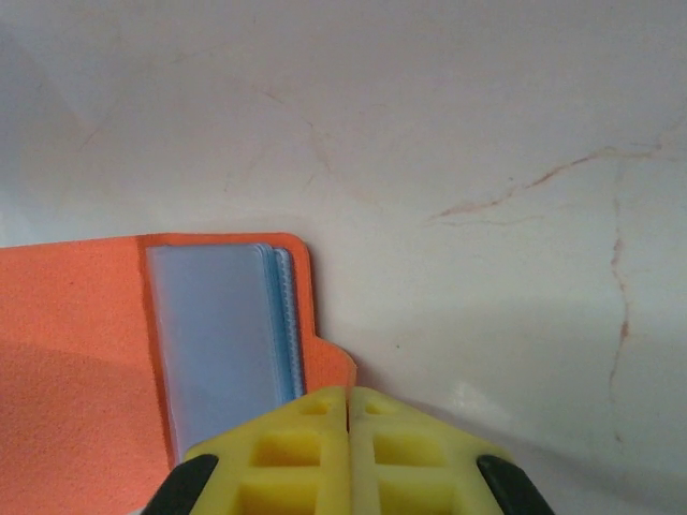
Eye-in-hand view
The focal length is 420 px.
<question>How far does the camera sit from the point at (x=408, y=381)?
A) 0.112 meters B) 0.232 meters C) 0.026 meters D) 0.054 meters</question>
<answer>A</answer>
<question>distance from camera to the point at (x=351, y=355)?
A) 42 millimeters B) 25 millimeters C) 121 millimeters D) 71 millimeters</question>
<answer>C</answer>
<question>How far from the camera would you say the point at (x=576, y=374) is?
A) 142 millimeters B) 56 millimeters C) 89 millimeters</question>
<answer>C</answer>
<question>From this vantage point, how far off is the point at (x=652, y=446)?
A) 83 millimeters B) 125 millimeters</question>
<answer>A</answer>
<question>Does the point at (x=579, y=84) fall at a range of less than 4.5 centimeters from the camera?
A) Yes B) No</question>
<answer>B</answer>
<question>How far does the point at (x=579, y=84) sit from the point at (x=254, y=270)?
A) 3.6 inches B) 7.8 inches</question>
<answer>A</answer>
